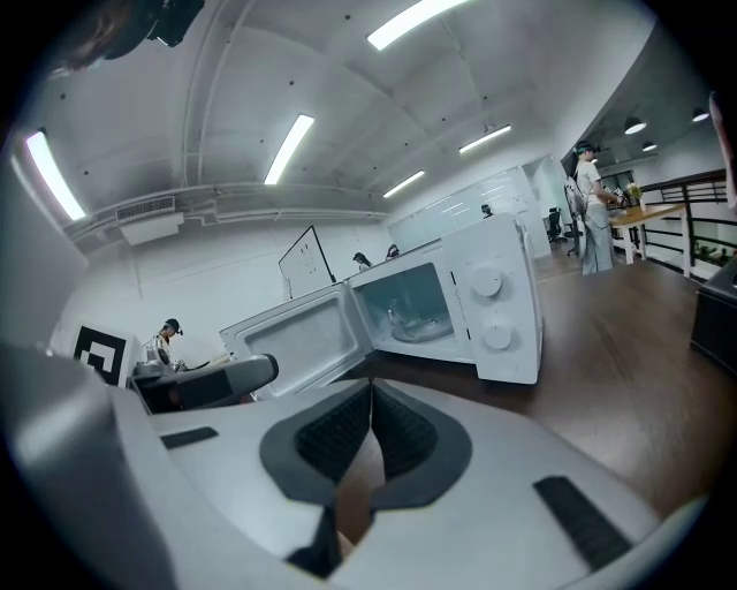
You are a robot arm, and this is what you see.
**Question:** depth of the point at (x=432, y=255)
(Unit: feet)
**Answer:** 0.9ft

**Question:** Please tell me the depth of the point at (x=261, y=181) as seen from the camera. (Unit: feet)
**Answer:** 7.3ft

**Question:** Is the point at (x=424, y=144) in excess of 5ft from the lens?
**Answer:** yes

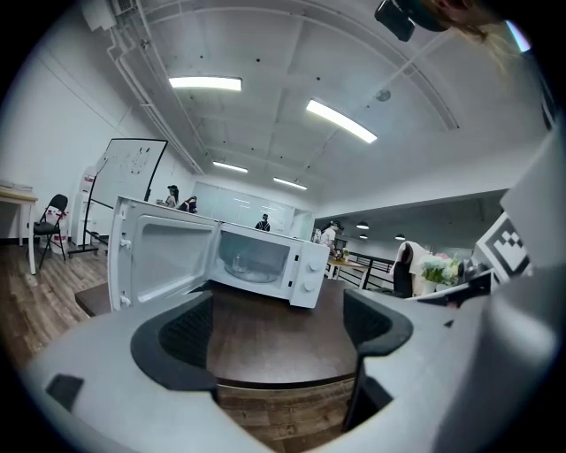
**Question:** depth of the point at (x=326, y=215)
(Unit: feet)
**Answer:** 16.8ft

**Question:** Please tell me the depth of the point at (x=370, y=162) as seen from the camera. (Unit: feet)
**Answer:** 10.5ft

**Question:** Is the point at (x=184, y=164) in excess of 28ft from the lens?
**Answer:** no

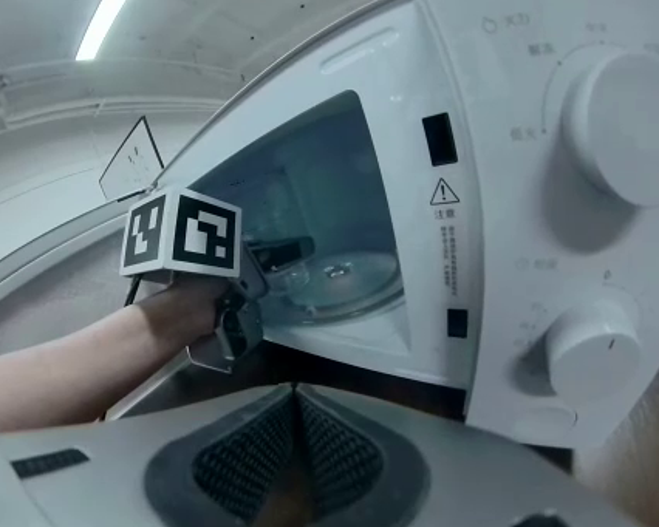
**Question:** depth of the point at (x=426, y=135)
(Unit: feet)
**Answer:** 0.3ft

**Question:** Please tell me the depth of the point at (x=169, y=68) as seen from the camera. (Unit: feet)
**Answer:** 8.4ft

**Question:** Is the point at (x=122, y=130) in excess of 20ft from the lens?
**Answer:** no

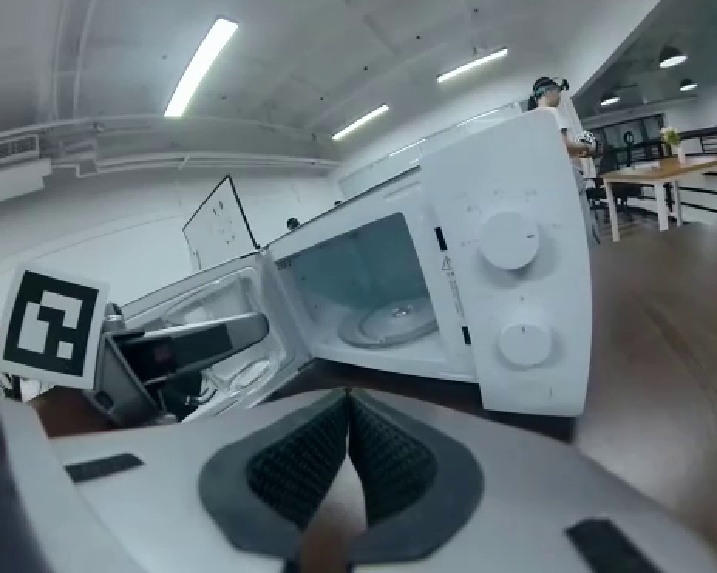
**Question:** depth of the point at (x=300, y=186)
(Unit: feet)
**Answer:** 15.5ft

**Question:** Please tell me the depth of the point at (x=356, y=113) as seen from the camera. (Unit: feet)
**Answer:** 14.7ft

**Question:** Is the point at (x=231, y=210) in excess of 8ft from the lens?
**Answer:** no

